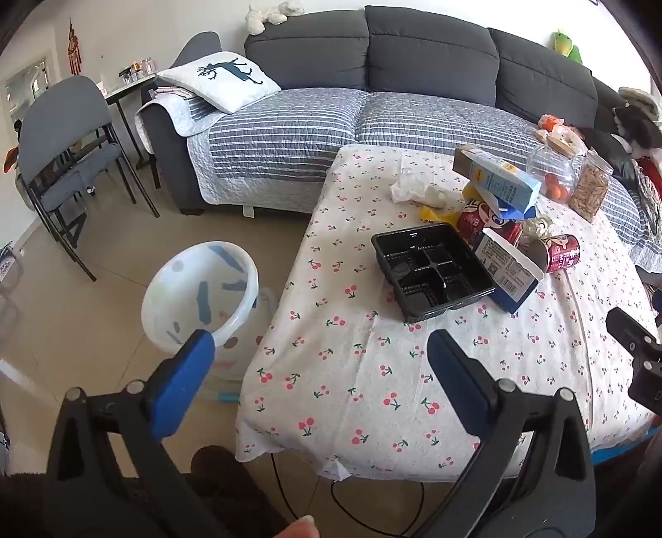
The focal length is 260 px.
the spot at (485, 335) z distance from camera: 9 inches
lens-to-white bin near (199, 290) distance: 17 inches
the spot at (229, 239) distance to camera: 34 inches
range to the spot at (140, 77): 45 inches
